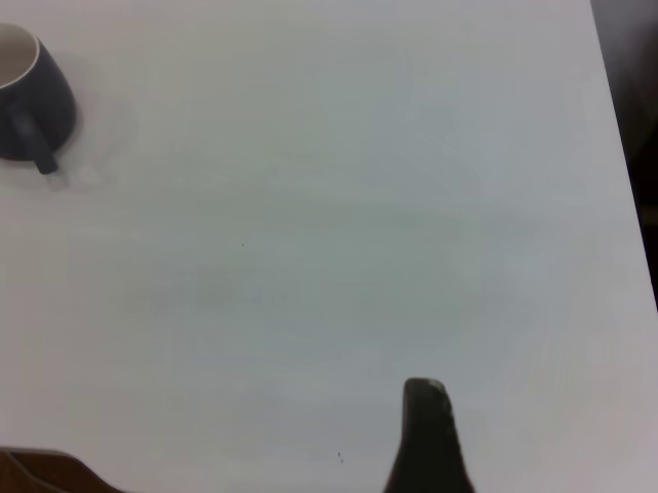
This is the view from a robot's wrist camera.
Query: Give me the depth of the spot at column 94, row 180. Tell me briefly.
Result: It's 56.3 centimeters away.
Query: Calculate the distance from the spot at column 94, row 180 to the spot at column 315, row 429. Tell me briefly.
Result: That's roughly 29.7 centimeters.
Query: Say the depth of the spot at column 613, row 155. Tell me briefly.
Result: 58.8 centimeters or so.
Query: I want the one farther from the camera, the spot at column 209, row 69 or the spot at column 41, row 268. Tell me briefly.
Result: The spot at column 209, row 69, I'd say.
